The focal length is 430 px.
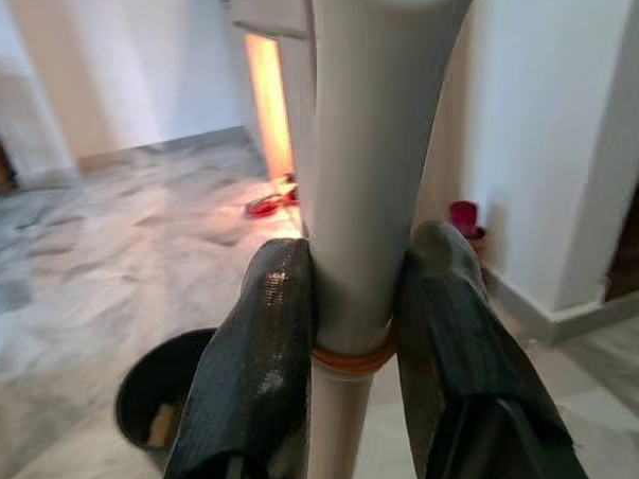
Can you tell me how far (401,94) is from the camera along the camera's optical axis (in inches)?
2.60

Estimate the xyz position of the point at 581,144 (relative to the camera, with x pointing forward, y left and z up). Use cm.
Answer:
(86.2, -52.6, 19.1)

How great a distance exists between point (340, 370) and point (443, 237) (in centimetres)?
3.7

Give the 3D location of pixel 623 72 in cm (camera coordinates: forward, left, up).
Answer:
(77.2, -54.8, 30.1)

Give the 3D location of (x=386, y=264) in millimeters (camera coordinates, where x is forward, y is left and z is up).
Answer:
(84, -13, -5)

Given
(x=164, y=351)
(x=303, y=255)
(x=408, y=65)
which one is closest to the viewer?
(x=408, y=65)

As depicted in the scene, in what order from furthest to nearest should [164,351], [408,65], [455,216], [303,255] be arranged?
[455,216] > [164,351] > [303,255] > [408,65]

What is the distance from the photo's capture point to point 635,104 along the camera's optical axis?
803mm

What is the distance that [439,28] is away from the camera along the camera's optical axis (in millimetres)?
62

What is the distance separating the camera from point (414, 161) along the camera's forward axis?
75 millimetres

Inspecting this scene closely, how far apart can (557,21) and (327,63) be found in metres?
0.996

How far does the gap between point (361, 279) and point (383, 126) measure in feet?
0.102

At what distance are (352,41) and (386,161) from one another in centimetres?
2.0

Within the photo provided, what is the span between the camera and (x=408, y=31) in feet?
0.197

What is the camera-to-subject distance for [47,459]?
95.4 centimetres

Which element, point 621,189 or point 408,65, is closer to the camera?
point 408,65

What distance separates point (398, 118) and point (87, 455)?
113.4 cm

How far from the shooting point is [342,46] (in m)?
0.062

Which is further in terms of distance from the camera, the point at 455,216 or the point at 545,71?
the point at 455,216

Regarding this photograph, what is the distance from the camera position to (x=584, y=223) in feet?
2.965

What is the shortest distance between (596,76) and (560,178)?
21.0 centimetres

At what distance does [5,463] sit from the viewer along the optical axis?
0.958 metres

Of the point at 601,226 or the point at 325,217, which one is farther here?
the point at 601,226
